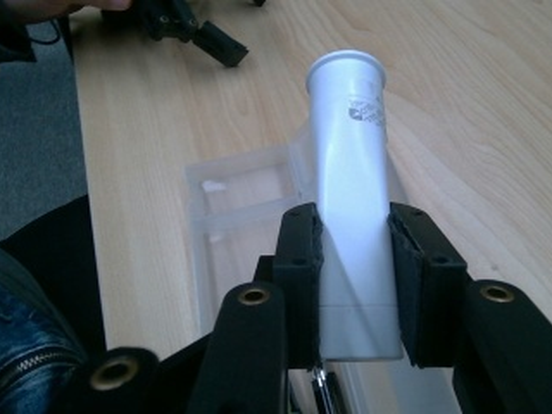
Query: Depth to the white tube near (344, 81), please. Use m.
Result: 0.124 meters
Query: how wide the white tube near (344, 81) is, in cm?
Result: 2.0 centimeters
